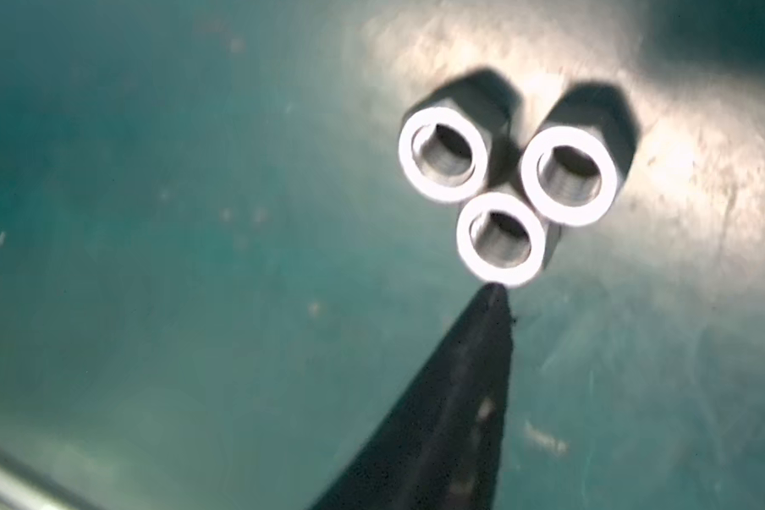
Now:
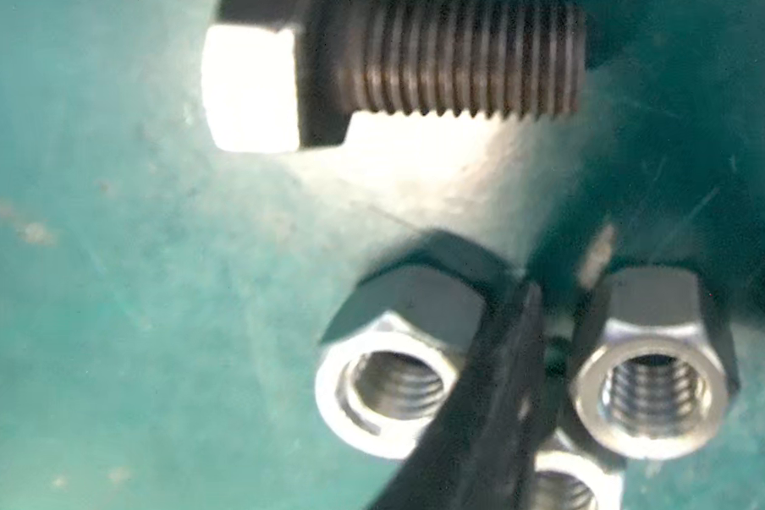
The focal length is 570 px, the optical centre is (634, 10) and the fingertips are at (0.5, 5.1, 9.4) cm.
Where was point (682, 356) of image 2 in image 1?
[586, 150]
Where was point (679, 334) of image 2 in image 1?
[586, 134]
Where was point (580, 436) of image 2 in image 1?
[520, 191]
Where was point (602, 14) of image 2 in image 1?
out of view
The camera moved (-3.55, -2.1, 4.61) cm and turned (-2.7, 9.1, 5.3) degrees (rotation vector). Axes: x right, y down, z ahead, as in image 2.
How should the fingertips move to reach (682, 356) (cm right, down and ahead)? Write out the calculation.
In image 1: (586, 150)
Lens distortion: small
Without the rotation = (586, 150) rotated by (2.7, -9.1, -5.3) degrees = (506, 133)
Parallax in y = 133 - 356 = -223 px
Pixels from centre = 133 - 10 = 123 px
Depth = (focal length · move down - pixels from centre · move ahead) / parallax = (570 · (-2.1) - 123 · 4.61) / (-223) = (-1197 - 567.03) / (-223) = -1764.03 / (-223) = 7.9 cm
Right of the camera ≈ 0.7 cm
Down from the camera ≈ 4.5 cm
Offset = (right, down, depth) - fingertips = (0.7, 4.5, 7.9) - (0.5, 5.1, 9.4) = (0.2, -0.6, -1.5) cm
Between the fingers? maybe
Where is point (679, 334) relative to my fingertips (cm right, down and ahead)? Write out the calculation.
In image 1: (586, 134)
Lens distortion: small
Without the rotation = (586, 134) rotated by (2.7, -9.1, -5.3) degrees = (505, 117)
Parallax in y = 117 - 334 = -217 px
Pixels from centre = 117 - 10 = 107 px
Depth = (focal length · move down - pixels from centre · move ahead) / parallax = (570 · (-2.1) - 107 · 4.61) / (-217) = (-1197 - 493.27) / (-217) = -1690.27 / (-217) = 7.8 cm
Right of the camera ≈ 0.6 cm
Down from the camera ≈ 4.1 cm
Offset = (right, down, depth) - fingertips = (0.6, 4.1, 7.8) - (0.5, 5.1, 9.4) = (0.1, -1.0, -1.6) cm
Between the fingers? maybe
